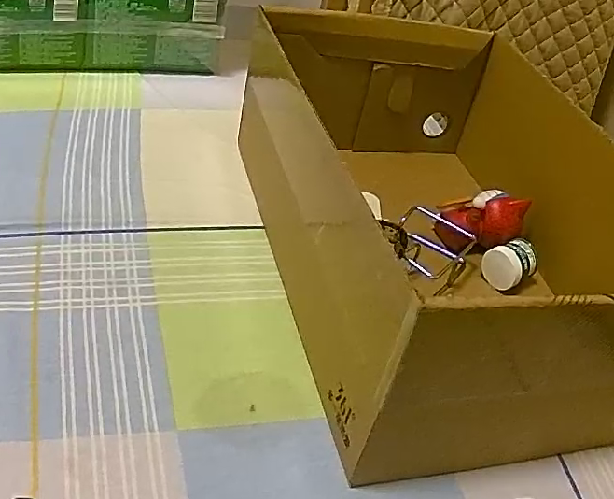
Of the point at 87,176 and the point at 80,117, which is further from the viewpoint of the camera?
the point at 80,117

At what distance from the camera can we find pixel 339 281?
352 millimetres

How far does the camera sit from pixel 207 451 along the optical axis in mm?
350

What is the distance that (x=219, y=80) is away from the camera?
2.232ft

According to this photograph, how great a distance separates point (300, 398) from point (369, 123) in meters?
0.29

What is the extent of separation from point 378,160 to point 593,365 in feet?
1.07

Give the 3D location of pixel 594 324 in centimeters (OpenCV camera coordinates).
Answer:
(13.6, 3.2, 30.7)

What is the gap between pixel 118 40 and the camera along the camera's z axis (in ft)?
2.09

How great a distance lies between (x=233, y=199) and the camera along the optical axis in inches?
20.95

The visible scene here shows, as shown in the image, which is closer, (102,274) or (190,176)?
(102,274)

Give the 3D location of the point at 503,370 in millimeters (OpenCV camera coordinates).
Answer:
(91, 54, 311)

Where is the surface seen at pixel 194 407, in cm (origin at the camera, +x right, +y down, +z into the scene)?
(-6.2, 8.6, 37.2)

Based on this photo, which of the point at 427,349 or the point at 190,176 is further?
the point at 190,176

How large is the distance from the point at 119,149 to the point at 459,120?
0.992 ft

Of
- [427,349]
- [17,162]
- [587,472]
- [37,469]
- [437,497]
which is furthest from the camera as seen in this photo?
[17,162]

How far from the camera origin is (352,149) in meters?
0.62

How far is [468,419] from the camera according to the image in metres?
0.33

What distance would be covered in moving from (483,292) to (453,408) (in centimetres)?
19.1

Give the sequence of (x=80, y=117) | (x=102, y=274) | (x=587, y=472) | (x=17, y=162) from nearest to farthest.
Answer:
1. (x=587, y=472)
2. (x=102, y=274)
3. (x=17, y=162)
4. (x=80, y=117)

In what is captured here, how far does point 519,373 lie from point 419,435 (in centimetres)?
5.8

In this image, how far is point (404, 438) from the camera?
1.073ft

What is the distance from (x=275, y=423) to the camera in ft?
1.22

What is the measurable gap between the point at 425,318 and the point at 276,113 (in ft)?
0.74
